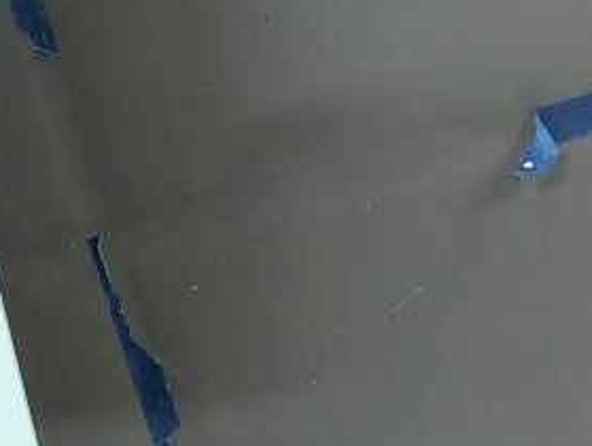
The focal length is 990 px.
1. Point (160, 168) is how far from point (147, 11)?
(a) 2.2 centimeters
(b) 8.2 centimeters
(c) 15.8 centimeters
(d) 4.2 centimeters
d
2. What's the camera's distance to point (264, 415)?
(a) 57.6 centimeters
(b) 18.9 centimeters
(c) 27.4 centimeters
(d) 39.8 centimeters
c
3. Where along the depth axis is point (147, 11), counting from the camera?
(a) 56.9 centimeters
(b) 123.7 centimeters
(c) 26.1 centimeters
c
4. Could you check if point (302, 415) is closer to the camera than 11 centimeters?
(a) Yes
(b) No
b
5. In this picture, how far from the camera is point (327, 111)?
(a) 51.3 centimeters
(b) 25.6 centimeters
b
